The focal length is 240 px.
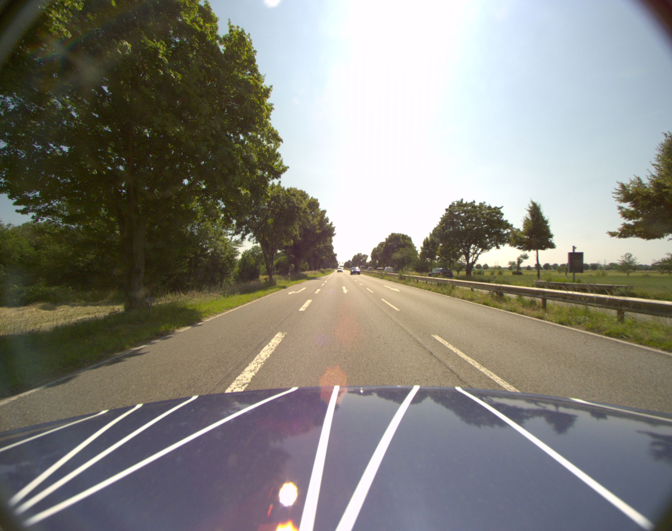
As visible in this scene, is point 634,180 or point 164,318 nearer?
point 164,318

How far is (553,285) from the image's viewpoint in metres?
17.3

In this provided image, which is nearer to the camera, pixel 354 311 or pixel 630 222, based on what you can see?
pixel 354 311

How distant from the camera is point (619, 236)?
16.6 metres

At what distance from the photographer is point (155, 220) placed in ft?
26.5

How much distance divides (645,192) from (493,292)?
16.6m

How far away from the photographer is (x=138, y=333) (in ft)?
20.6

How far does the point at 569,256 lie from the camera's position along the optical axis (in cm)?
1670

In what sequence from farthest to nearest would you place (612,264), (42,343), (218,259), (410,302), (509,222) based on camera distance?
(612,264), (509,222), (218,259), (410,302), (42,343)

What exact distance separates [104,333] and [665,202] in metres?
28.7

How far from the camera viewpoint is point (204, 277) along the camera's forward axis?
79.3ft

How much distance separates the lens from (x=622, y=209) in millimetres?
17852

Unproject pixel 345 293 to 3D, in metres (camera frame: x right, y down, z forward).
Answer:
(0.50, 1.59, 14.81)

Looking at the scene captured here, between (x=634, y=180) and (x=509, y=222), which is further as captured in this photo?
(x=509, y=222)

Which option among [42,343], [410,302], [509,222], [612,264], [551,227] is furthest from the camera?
[612,264]

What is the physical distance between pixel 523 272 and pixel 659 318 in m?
81.6

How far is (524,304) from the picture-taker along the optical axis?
338 inches

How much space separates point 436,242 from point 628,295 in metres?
25.2

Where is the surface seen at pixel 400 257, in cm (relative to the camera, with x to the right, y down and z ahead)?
(1844, -308, 6870)

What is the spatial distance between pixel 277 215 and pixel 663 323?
893 inches

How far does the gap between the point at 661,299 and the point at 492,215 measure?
2002 centimetres

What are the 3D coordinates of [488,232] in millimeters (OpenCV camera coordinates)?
(19935, -4671, 31113)

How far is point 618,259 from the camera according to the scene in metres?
68.2
